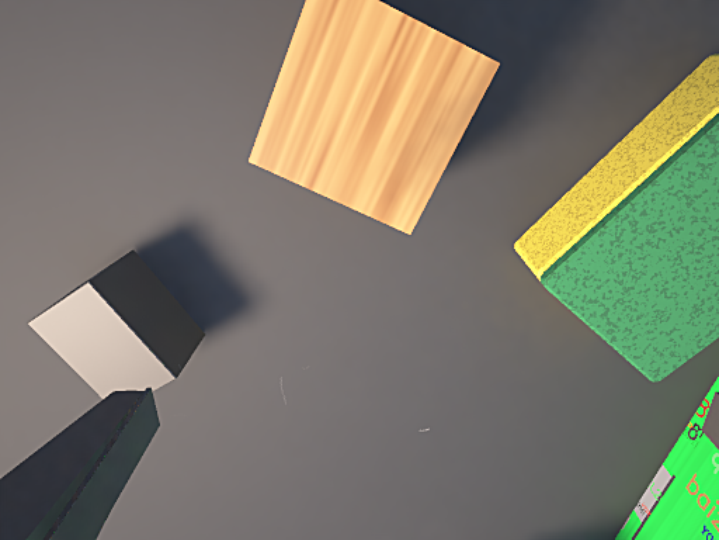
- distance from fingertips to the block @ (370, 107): 8 cm
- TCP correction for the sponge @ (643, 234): Right: 7 cm; up: 1 cm
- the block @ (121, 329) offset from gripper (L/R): Left: 10 cm
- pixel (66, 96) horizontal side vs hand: Left
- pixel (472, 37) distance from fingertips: 13 cm
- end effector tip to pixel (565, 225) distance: 11 cm
